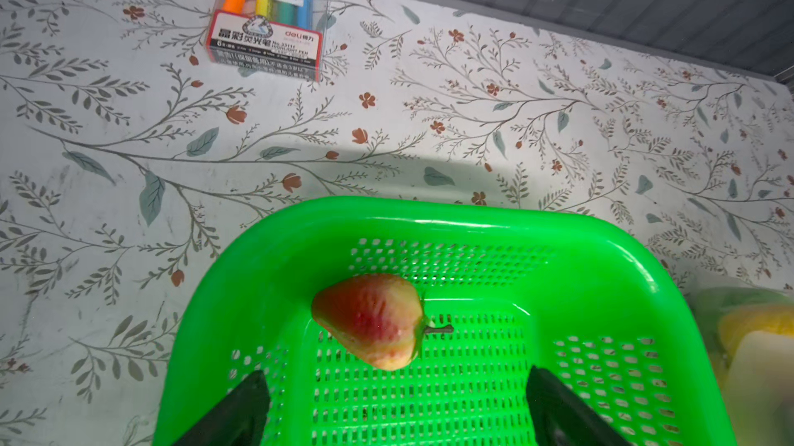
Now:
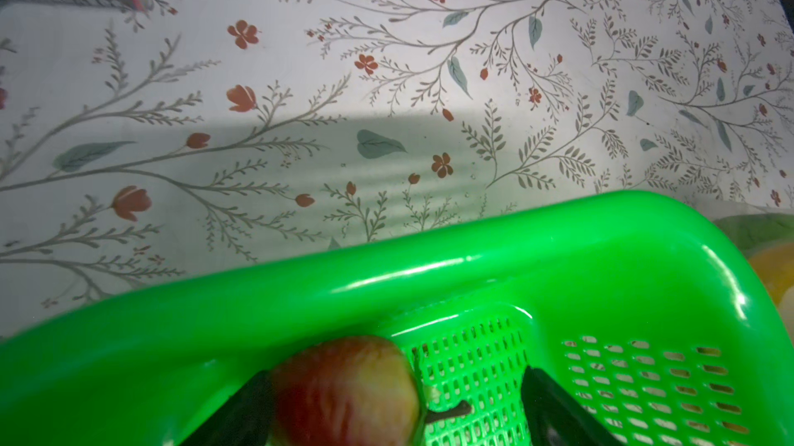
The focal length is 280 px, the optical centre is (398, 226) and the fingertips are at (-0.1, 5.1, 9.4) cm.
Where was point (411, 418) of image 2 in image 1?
[417, 319]
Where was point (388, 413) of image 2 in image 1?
[405, 311]
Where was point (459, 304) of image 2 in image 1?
[477, 291]
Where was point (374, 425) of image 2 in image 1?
[396, 315]
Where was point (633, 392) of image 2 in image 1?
[601, 379]
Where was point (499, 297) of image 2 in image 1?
[508, 296]
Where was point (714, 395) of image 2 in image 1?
[651, 374]
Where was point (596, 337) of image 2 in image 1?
[577, 336]
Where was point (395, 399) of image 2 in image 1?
[409, 306]
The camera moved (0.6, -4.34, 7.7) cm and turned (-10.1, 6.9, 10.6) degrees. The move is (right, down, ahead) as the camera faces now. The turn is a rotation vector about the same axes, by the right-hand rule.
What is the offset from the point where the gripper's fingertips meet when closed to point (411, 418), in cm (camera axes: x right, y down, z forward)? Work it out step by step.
Same point in image 1: (417, 319)
Lens distortion: small
Without the rotation = (417, 319) rotated by (10.1, -6.9, -10.6) degrees = (395, 265)
Disparity in y = 265 - 418 = -153 px
Pixels from centre = 265 - 226 = 39 px
Depth = (focal length * move down - pixels from centre * move ahead) / disparity = (280 * (-4.34) - 39 * 7.7) / (-153) = (-1215.2 - 300.3) / (-153) = -1515.5 / (-153) = 9.9 cm
Right of the camera ~ 0.5 cm
Down from the camera ~ 6.4 cm
From the fingertips = (right, down, depth) - fingertips = (0.5, 6.4, 9.9) - (-0.1, 5.1, 9.4) = (0.6, 1.3, 0.5) cm
If I closed now, would that point be between the fingertips? maybe
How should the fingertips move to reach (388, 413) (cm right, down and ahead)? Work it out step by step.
Same point in image 1: (405, 311)
Lens distortion: small
Without the rotation = (405, 311) rotated by (10.1, -6.9, -10.6) degrees = (382, 260)
Disparity in y = 260 - 413 = -153 px
Pixels from centre = 260 - 226 = 34 px
Depth = (focal length * move down - pixels from centre * move ahead) / disparity = (280 * (-4.34) - 34 * 7.7) / (-153) = (-1215.2 - 261.8) / (-153) = -1477 / (-153) = 9.7 cm
Right of the camera ~ -0.3 cm
Down from the camera ~ 6.1 cm
From the fingertips = (right, down, depth) - fingertips = (-0.3, 6.1, 9.7) - (-0.1, 5.1, 9.4) = (-0.2, 1.0, 0.3) cm
If I closed now, would that point be between the fingertips? yes
